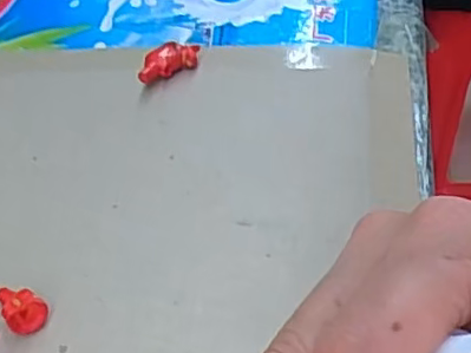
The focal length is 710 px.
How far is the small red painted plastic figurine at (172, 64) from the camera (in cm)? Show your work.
Endpoints: (138, 74), (200, 49)
Physical size ≈ 3.7 cm
Size in pixels = √((200 - 138)² + (74 - 49)²) = 67 px
Depth = focal length · physical size / size in pixels = 710 · 3.7 / 67 = 39.2 cm
